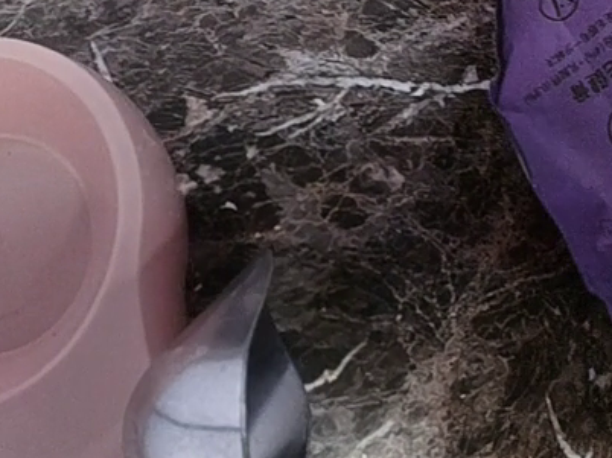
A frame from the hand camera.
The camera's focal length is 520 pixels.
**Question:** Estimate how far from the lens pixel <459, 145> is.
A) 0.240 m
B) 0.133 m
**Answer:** A

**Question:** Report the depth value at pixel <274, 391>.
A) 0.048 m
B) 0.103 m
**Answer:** B

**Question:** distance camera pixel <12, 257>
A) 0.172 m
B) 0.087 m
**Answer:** A

